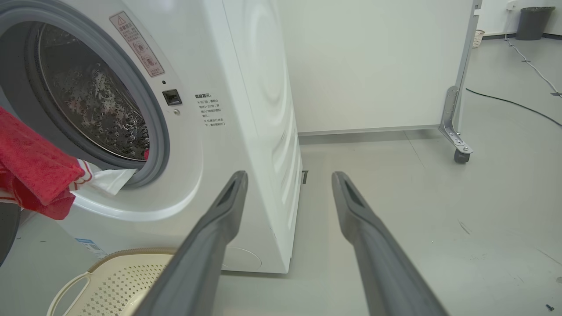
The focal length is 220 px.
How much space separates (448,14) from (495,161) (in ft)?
1.683

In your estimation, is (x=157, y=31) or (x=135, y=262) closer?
(x=157, y=31)

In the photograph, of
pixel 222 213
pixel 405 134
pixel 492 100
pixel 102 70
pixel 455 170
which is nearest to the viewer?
pixel 222 213

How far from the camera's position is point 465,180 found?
0.665 m

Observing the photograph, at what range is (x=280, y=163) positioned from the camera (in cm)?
45.7

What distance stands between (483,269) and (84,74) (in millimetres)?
1016

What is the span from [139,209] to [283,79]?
437 mm

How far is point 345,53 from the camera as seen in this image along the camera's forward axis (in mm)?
718

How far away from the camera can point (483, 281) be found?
0.429m

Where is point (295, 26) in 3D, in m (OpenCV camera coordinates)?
(0.052, -0.427, 0.690)

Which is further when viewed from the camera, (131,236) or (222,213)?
(131,236)

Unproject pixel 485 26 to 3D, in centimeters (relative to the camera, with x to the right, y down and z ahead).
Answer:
(216.4, -138.1, 211.4)

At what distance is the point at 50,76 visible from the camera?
388mm

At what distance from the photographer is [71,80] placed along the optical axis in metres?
0.447

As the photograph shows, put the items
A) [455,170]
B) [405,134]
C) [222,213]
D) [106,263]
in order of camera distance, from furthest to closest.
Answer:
[405,134]
[455,170]
[106,263]
[222,213]

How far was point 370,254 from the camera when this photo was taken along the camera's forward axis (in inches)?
2.49

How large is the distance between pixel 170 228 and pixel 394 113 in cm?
82.8

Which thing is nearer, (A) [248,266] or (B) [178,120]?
(B) [178,120]

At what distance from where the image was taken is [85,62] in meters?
0.494

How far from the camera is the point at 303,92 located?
0.819m

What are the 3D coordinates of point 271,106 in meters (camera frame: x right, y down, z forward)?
(-0.015, -0.098, 0.415)

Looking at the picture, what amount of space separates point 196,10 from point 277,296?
526 millimetres

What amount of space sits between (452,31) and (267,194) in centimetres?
75.6
